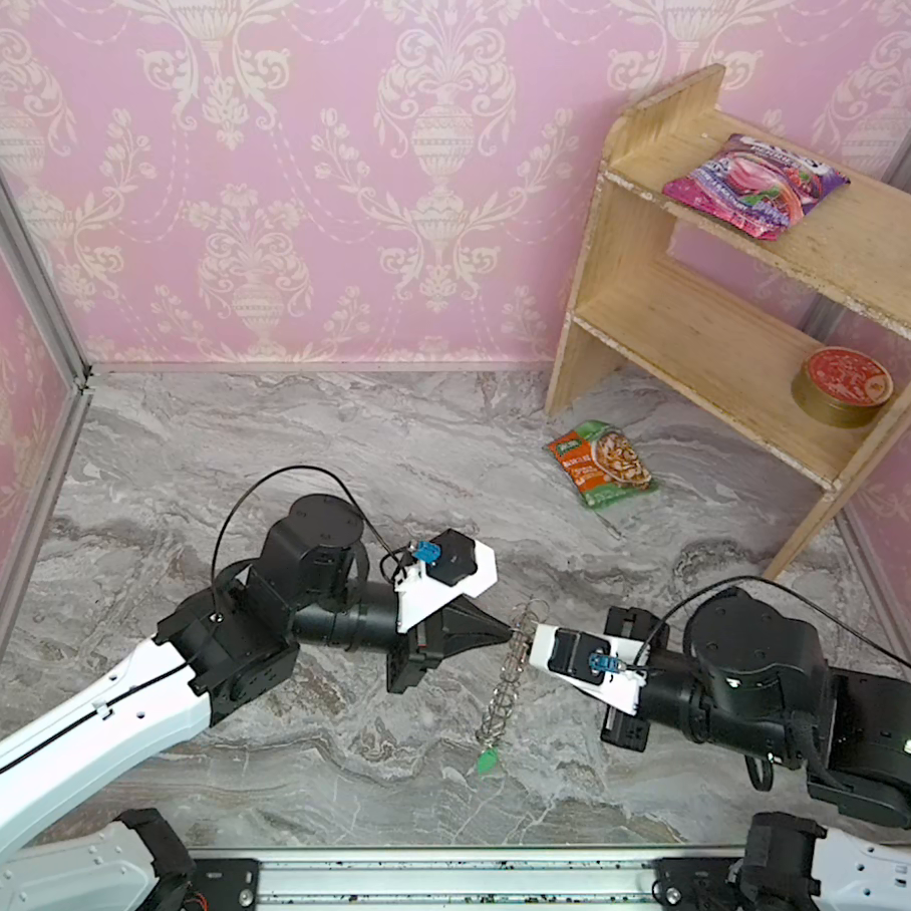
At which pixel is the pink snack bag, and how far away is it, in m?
(757, 187), 0.767 m
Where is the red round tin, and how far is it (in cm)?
(843, 386), 86.6 cm
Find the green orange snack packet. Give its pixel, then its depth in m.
(604, 467), 1.091 m
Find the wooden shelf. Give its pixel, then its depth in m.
(826, 394), 0.861 m
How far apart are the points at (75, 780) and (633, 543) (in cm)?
77.2
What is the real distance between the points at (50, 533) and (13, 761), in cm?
65.1
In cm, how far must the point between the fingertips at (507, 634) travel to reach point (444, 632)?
7.7
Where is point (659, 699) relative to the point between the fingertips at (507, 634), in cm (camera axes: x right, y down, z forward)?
9.4, 1.9, -10.5
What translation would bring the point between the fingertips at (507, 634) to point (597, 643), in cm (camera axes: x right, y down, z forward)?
4.1, -3.0, -13.6
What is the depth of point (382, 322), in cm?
120.6
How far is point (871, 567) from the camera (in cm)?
105.1
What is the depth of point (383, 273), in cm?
112.8
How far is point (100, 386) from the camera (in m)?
1.235
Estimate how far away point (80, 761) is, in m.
0.454
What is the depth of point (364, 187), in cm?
102.4
